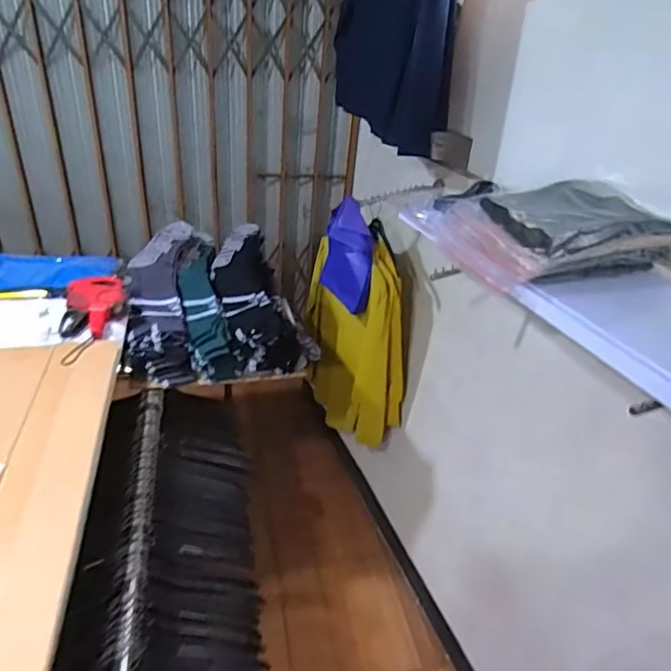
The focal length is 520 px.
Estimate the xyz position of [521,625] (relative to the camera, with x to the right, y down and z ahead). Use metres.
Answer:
(0.490, 0.763, 1.379)

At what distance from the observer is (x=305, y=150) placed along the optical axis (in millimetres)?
2289

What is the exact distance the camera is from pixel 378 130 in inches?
57.07

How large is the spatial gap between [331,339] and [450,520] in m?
0.742

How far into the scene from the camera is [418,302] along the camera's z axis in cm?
184.0

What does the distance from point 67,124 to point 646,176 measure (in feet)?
6.594

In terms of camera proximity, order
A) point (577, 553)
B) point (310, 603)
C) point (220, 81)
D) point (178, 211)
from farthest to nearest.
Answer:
1. point (178, 211)
2. point (220, 81)
3. point (310, 603)
4. point (577, 553)

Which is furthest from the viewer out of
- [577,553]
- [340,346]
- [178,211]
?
[178,211]

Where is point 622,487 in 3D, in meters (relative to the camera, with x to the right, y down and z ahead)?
(0.652, 0.345, 1.187)

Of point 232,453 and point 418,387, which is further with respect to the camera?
point 418,387

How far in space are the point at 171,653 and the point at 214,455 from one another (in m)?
0.462

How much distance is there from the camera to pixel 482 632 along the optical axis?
1462mm

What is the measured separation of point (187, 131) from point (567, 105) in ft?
4.877

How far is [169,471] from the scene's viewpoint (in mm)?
1092

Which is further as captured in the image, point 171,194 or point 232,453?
point 171,194

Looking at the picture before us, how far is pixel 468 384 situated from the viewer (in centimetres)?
156.7

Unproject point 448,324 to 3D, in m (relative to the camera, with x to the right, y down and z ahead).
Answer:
(0.350, -0.035, 1.617)

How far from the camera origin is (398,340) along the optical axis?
166.4cm

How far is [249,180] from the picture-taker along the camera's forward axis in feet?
7.586

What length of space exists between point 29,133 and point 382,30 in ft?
4.871

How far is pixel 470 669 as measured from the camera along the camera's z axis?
4.788 feet

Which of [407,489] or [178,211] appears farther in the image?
[178,211]

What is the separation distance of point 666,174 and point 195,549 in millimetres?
1195
